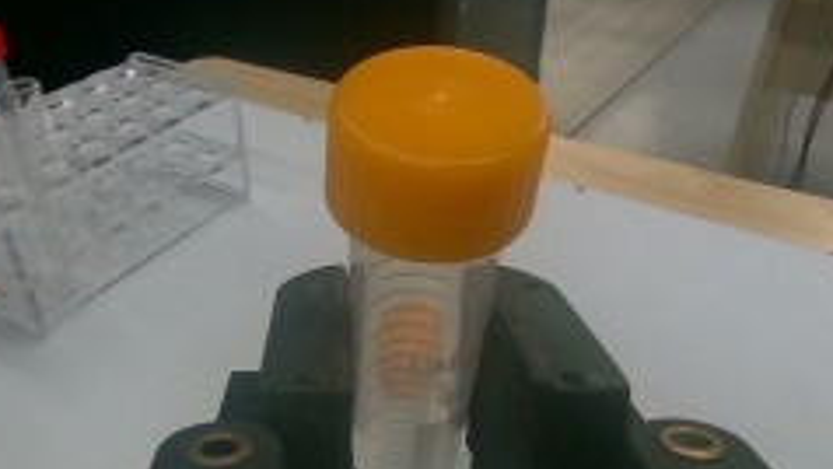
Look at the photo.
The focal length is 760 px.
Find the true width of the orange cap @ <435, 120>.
0.7 in
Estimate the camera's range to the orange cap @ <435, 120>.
2.6 in
